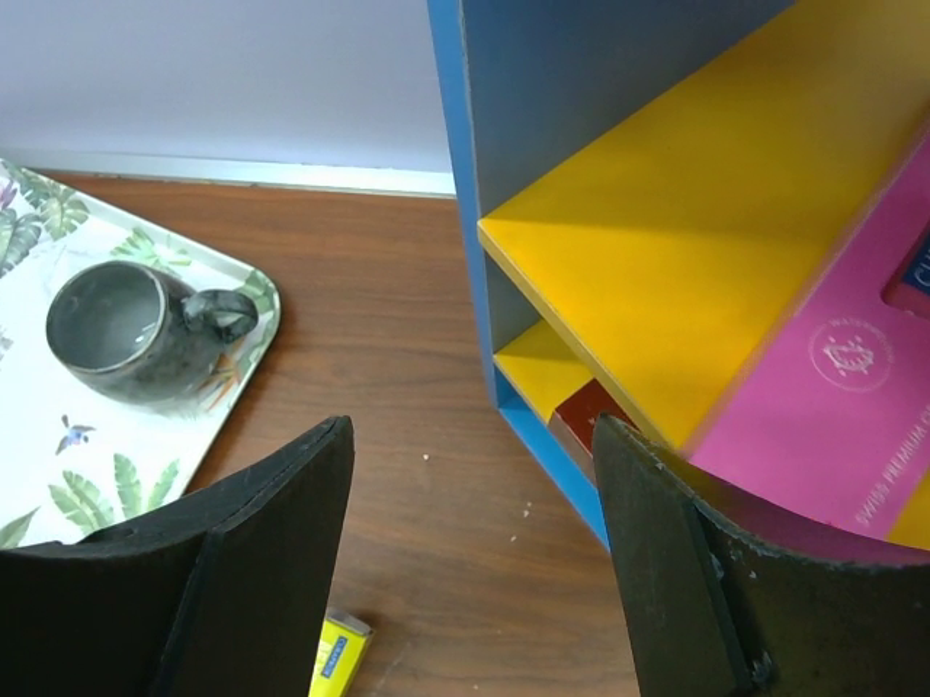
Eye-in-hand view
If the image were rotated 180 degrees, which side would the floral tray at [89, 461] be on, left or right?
right
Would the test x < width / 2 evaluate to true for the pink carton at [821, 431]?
no
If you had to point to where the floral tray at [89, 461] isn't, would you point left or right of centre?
right
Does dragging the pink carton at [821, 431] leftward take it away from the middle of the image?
no
